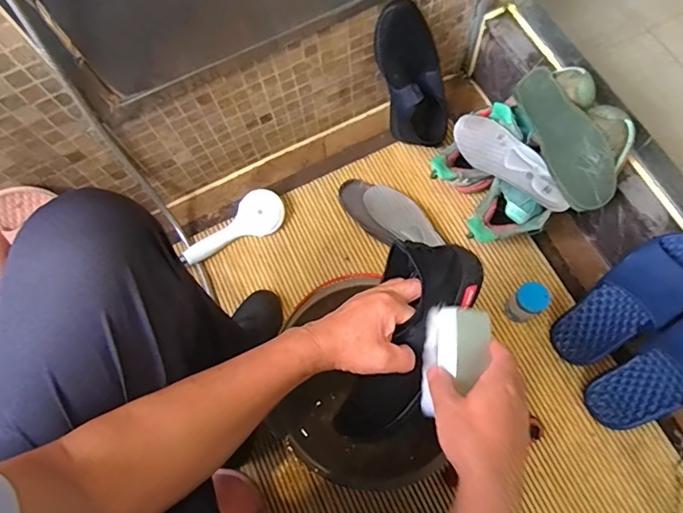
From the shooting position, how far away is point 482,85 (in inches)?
40.44

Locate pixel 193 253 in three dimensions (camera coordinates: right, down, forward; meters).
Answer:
(-0.279, -0.006, 0.904)

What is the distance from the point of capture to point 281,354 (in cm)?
46.1

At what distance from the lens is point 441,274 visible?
1.731 ft

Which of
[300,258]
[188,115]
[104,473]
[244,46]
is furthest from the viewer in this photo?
[300,258]

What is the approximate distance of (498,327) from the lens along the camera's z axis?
0.825 metres

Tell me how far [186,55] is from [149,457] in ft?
1.820

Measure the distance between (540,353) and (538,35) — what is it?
566 mm

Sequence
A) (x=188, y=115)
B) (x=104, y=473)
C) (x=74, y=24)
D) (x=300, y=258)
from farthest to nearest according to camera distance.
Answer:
(x=300, y=258)
(x=188, y=115)
(x=74, y=24)
(x=104, y=473)

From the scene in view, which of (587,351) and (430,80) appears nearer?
(587,351)

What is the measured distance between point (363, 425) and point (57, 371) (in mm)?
332

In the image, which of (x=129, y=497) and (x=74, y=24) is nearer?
(x=129, y=497)

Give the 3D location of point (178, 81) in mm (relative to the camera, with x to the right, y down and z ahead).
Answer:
(-246, -264, 723)

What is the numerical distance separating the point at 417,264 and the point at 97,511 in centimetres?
36.8

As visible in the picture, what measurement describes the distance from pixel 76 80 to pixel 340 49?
1.380ft

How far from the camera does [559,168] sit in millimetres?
750

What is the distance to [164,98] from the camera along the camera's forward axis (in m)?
0.741

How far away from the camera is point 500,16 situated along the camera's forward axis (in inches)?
35.31

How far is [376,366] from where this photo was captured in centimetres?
47.5

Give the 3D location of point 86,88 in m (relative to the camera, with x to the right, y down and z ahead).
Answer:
(-0.350, -0.231, 0.657)

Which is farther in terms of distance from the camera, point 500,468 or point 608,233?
point 608,233

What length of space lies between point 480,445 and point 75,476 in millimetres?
308

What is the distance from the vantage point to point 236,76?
2.546 feet
